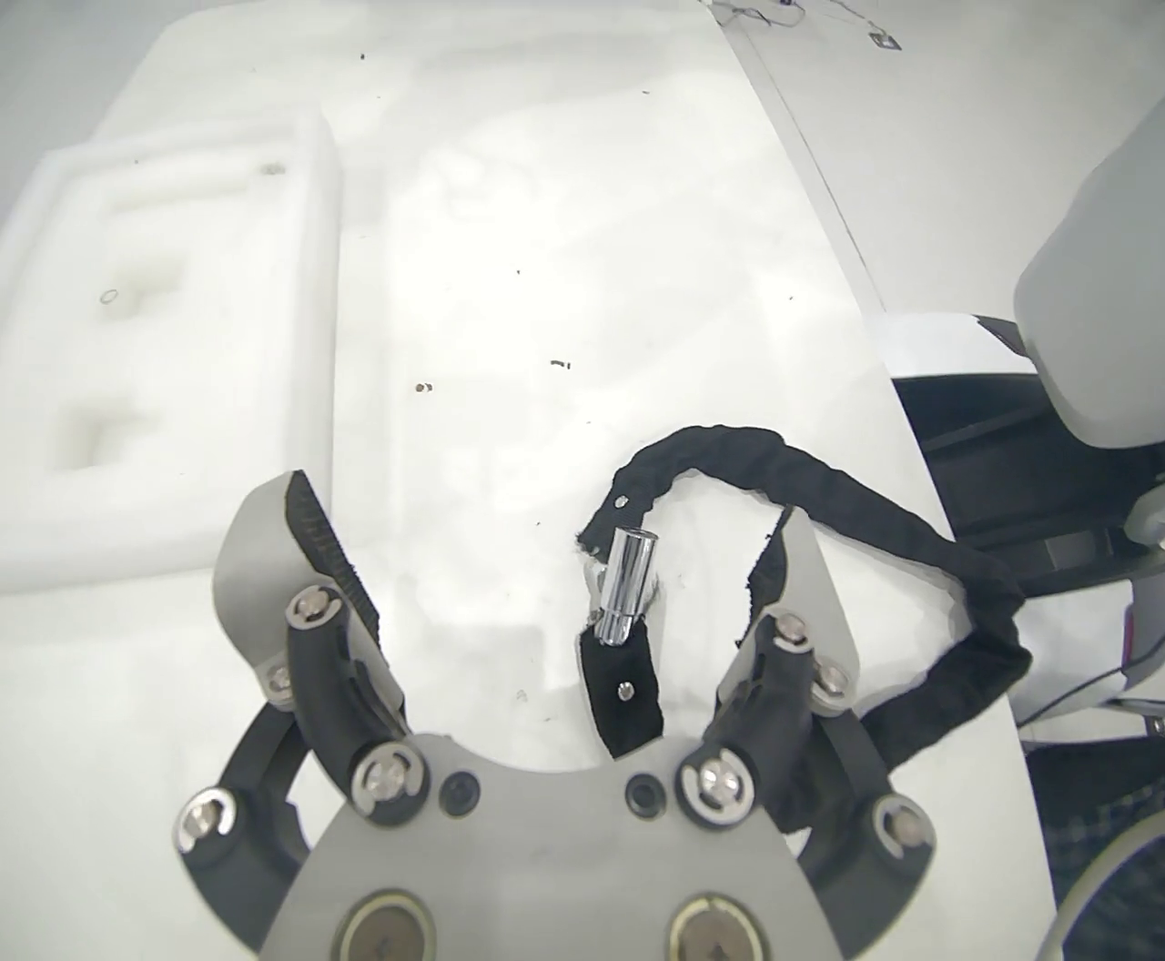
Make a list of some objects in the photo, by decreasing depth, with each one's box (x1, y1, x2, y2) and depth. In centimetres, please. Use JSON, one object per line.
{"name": "white foam block", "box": [0, 114, 340, 592], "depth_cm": 23.4}
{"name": "black chain bike lock", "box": [578, 425, 1031, 833], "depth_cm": 17.7}

